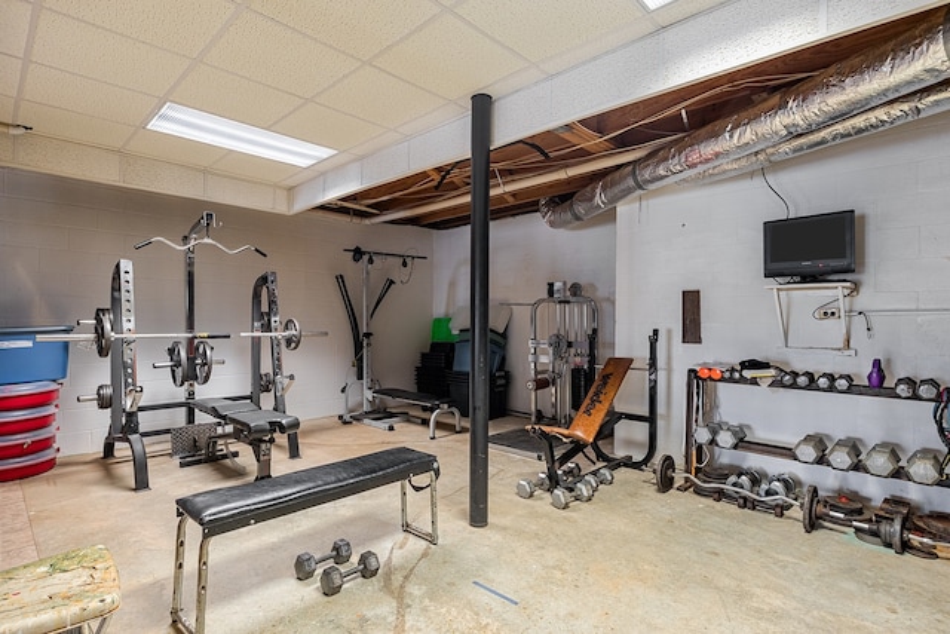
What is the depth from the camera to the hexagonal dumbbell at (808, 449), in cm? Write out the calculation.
Edge pixels: (793, 448), (827, 448)
Physical size across the view: about 22.3 cm
Size in pixels = 827 - 793 = 34 px
Focal length: about 480 px
Depth = focal length * physical size / size in pixels = 480 * 22.3 / 34 = 314.8 cm
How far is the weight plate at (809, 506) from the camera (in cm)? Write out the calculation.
Edge pixels: (811, 484), (808, 533)
Physical size across the view: about 30.1 cm
Size in pixels = sqrt((811 - 808)^2 + (533 - 484)^2) = 49 px
Depth = focal length * physical size / size in pixels = 480 * 30.1 / 49 = 294.9 cm
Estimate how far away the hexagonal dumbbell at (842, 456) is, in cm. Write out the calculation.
Edge pixels: (827, 454), (861, 454)
Physical size across the view: about 21.2 cm
Size in pixels = 861 - 827 = 34 px
Depth = focal length * physical size / size in pixels = 480 * 21.2 / 34 = 299.3 cm
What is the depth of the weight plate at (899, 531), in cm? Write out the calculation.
Edge pixels: (898, 514), (898, 554)
Physical size across the view: about 22.2 cm
Size in pixels = 554 - 514 = 40 px
Depth = focal length * physical size / size in pixels = 480 * 22.2 / 40 = 266.4 cm
